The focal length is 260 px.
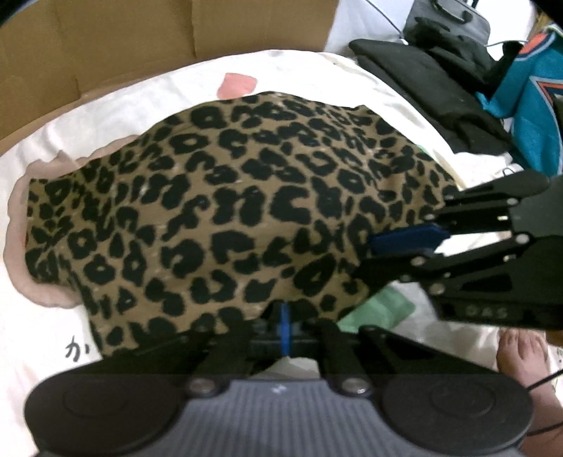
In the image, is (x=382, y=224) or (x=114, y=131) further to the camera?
(x=114, y=131)

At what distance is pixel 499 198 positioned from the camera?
0.380ft

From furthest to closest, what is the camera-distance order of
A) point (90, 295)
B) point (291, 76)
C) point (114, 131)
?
point (291, 76)
point (114, 131)
point (90, 295)

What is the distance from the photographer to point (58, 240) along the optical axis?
0.134 metres

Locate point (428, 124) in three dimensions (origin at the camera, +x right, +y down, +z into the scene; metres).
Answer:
(0.194, -0.159, 0.272)

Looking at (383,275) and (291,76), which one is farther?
(291,76)

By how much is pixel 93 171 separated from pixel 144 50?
0.278 m

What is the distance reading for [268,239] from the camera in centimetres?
13.7

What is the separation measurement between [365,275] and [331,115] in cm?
14.6

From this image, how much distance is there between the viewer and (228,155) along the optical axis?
5.95 inches

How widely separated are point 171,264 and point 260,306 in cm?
5.2

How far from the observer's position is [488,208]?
0.116 m

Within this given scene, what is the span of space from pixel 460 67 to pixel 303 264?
56.1 centimetres

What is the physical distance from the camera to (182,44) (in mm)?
298

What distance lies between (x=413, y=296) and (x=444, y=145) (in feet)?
0.716

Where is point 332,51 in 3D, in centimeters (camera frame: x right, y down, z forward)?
(10.0, -37.0, 38.6)

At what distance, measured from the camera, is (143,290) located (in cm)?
12.9

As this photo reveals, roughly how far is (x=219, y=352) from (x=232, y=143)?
12.7cm

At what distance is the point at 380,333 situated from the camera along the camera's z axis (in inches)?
3.36

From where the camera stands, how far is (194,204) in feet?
0.455

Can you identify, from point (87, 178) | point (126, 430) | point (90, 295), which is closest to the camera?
point (126, 430)

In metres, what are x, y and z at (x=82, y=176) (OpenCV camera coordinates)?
(-0.163, -0.058, 0.163)
